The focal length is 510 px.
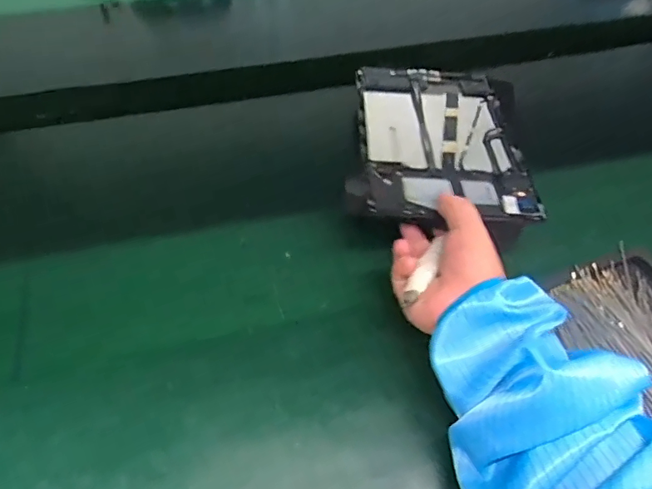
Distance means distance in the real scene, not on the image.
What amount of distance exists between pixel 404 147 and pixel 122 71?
3.259 ft

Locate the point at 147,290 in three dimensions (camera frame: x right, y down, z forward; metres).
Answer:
(-0.161, 0.042, 0.458)

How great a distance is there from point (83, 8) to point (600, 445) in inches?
37.96

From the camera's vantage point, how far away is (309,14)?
172.1 centimetres

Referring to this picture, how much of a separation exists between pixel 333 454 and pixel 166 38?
3.885 ft

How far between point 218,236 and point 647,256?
1.290ft

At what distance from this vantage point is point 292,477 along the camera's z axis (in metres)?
0.36

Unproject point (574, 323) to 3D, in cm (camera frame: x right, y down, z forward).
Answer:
(20.2, 6.4, 41.1)

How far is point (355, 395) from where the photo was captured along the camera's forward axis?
1.285 feet

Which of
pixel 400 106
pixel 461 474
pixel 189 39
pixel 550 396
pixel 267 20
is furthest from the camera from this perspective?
pixel 267 20

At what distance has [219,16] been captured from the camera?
1.34m

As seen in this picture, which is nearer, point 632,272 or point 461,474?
point 461,474

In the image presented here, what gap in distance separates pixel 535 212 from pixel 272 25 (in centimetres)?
165.6

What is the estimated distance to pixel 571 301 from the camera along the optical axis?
0.42 metres

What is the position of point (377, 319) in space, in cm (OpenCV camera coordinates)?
(4.2, 6.2, 41.4)

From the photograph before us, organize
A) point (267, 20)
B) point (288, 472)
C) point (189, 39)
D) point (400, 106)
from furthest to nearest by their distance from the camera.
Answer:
point (267, 20) → point (189, 39) → point (400, 106) → point (288, 472)

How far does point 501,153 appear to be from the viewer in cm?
48.8

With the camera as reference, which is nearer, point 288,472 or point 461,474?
point 461,474

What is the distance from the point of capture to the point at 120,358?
41.5 cm

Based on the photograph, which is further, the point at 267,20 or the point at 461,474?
the point at 267,20

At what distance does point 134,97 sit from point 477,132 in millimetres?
389

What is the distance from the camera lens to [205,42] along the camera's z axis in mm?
1339

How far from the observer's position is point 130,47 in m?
1.22
